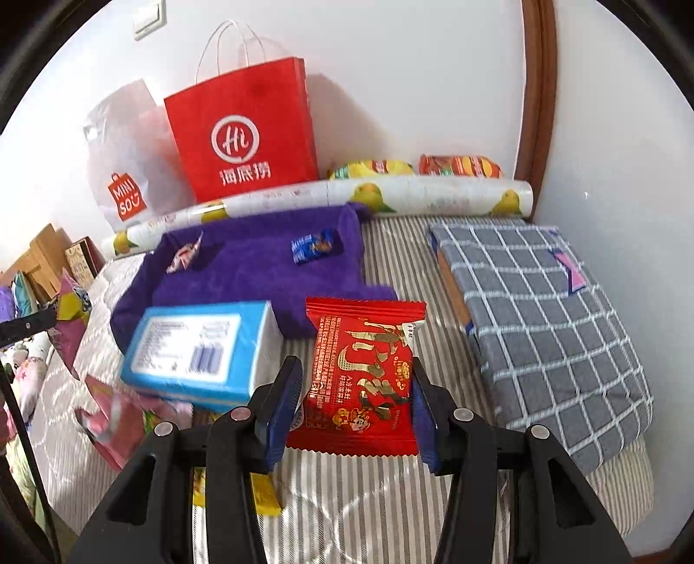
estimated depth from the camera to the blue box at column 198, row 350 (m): 0.189
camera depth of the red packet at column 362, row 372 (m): 0.100
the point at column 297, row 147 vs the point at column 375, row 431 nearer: point at column 375, row 431
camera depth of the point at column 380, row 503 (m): 0.155
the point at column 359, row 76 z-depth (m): 0.370
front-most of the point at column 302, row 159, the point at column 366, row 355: point at column 366, row 355
